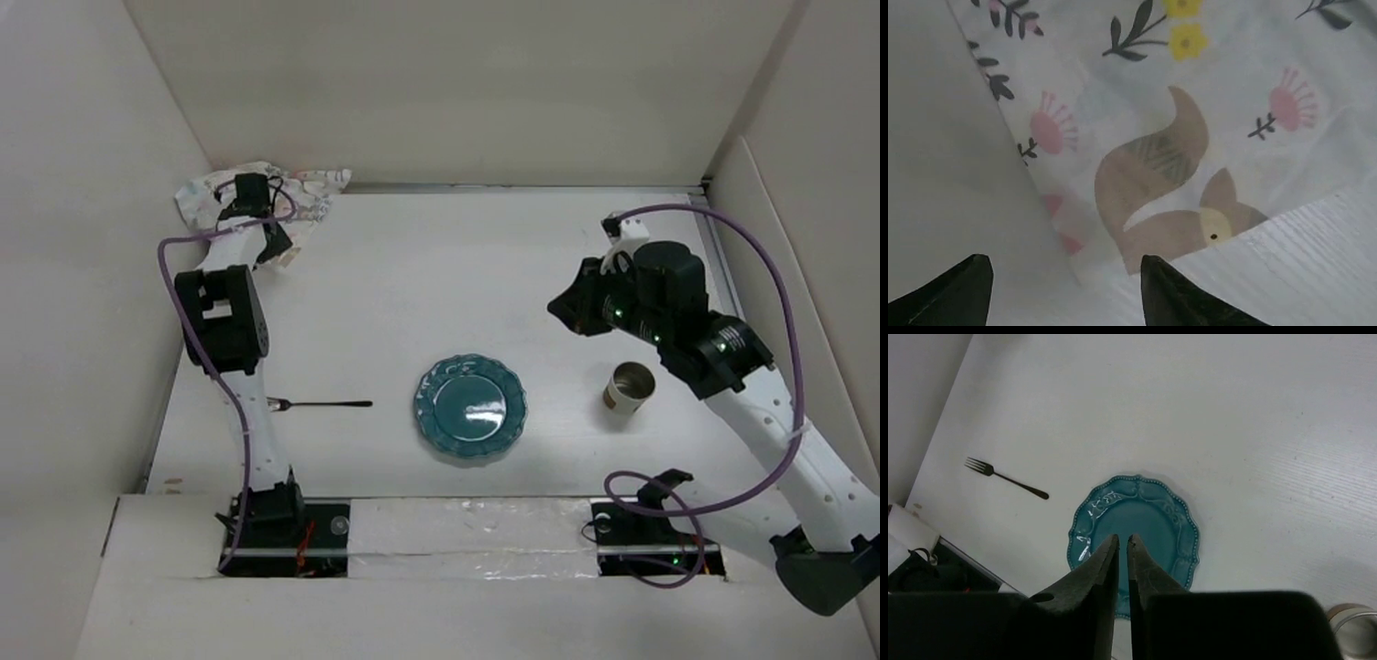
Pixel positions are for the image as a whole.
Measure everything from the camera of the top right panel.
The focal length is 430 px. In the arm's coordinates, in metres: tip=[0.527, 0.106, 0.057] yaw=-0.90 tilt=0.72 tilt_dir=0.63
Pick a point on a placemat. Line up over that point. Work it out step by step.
Placemat: at (1165, 144)
Where the gripper would land: (1063, 242)
Gap right in the picture: about 0.042 m
Gap up in the picture: about 0.040 m
Picture right, in the arm's axes = (cos(yaw), sin(yaw)) = (cos(-0.90), sin(-0.90)) = (0.622, -0.783)
Picture up, in the arm's axes = (-sin(yaw), cos(yaw)) = (0.783, 0.622)
Move = gap right * picture right + gap up * picture up = 0.042 * (0.622, -0.783) + 0.040 * (0.783, 0.622) = (0.057, -0.008) m
Goal = tip + move = (0.527, 0.106) + (0.057, -0.008) = (0.584, 0.098) m
Distance to move = sqrt(0.057^2 + (-0.008)^2) = 0.058 m
Lined up to begin with (within 0.02 m)? 0.058 >= 0.02, so no
